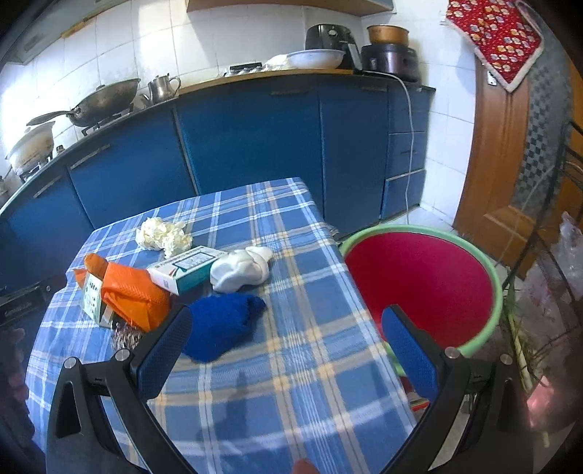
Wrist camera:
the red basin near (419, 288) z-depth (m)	0.372
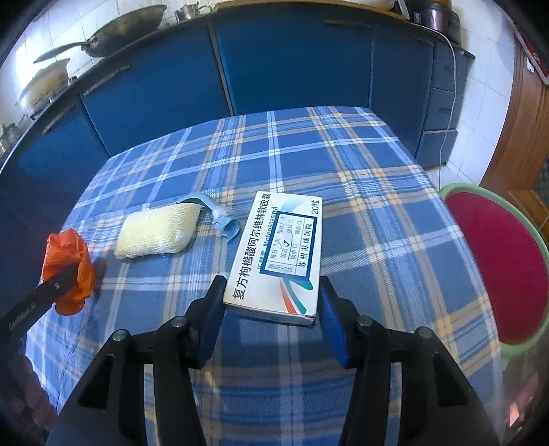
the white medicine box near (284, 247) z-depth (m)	0.124
